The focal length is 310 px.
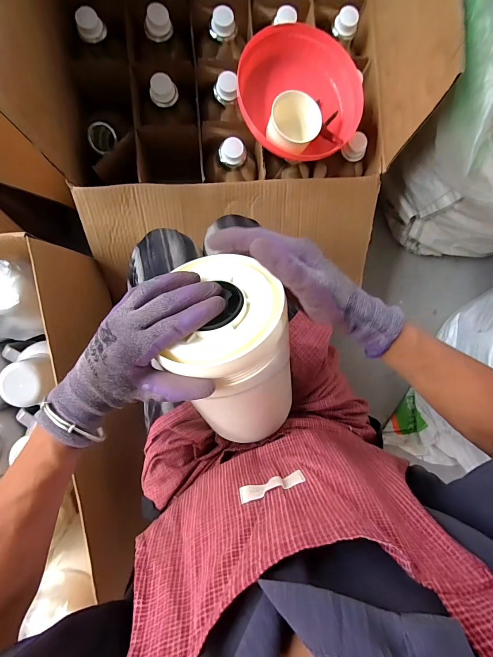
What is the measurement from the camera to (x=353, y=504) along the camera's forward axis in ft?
0.786

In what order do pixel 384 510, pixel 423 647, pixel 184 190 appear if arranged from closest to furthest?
pixel 423 647
pixel 384 510
pixel 184 190

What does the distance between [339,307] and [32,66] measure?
579 mm

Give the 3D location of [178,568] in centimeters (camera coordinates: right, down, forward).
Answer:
(-5.3, 18.6, 24.1)

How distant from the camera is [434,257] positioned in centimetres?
88.8

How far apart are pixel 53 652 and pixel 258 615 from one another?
0.199m

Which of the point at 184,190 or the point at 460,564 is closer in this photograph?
the point at 460,564

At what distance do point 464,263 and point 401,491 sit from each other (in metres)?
0.889

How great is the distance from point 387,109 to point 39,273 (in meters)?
0.689

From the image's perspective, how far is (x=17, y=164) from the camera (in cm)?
56.0

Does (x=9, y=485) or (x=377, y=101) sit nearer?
(x=9, y=485)

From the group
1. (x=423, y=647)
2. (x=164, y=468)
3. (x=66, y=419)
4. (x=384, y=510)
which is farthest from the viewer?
(x=164, y=468)

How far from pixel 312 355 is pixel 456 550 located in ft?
0.826

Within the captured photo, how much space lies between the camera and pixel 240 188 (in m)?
0.600

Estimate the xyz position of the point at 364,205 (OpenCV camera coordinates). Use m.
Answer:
(0.248, -0.259, 0.656)

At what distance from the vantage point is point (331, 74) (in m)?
0.590

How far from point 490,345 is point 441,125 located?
461mm

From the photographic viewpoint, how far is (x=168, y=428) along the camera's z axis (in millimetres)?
410

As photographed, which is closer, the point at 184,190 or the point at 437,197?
the point at 184,190

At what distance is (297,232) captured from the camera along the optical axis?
0.657m

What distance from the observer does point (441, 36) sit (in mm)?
424

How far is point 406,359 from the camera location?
28.9cm

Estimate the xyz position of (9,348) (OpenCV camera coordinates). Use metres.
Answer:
(-0.457, 0.039, 0.600)
